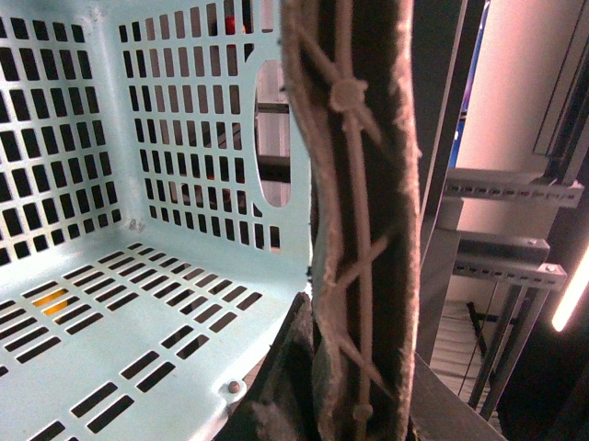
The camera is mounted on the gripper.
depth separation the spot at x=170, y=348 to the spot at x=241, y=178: 5.4 cm.
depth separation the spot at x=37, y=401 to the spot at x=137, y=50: 9.2 cm.
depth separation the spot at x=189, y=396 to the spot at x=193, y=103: 8.1 cm.
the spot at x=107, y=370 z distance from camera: 22.7 cm.
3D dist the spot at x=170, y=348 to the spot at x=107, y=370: 3.9 cm.
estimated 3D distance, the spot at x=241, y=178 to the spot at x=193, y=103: 7.1 cm.
